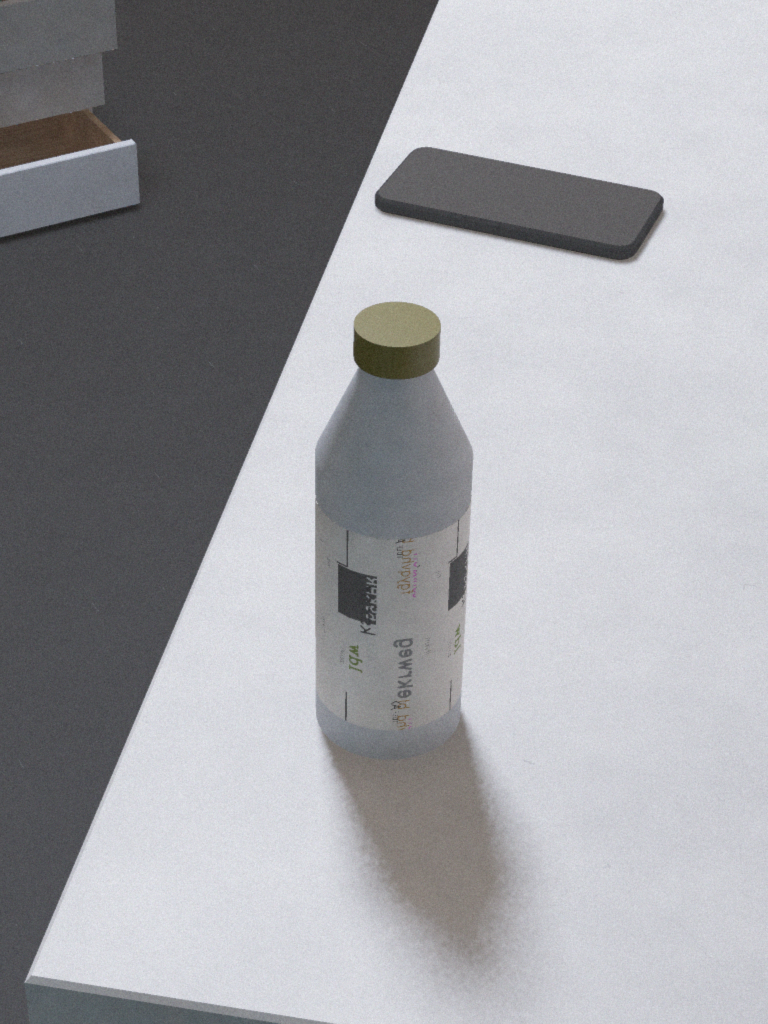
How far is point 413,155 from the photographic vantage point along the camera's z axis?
3.929 feet

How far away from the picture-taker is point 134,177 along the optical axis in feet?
7.97

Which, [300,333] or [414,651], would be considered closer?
[414,651]

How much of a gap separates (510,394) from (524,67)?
37.0 cm

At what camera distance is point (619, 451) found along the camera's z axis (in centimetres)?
97.9

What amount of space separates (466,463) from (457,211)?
1.379 ft

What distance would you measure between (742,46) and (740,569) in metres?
0.55

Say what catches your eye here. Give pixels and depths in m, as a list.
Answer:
- bottle [392, 544]: 0.749 m

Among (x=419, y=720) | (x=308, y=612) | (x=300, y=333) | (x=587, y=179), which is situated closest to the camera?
(x=419, y=720)

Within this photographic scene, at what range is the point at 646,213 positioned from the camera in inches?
45.15

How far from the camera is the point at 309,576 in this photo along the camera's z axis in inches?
35.42

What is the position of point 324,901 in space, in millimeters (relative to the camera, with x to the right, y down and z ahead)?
(-21, 137, 750)

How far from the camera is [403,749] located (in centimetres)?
80.7

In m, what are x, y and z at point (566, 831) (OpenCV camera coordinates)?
(0.067, 0.117, 0.780)

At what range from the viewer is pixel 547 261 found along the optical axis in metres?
1.12

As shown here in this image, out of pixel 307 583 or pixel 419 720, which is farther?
pixel 307 583

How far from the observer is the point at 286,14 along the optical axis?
9.564 ft

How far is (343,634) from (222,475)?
49.76 inches
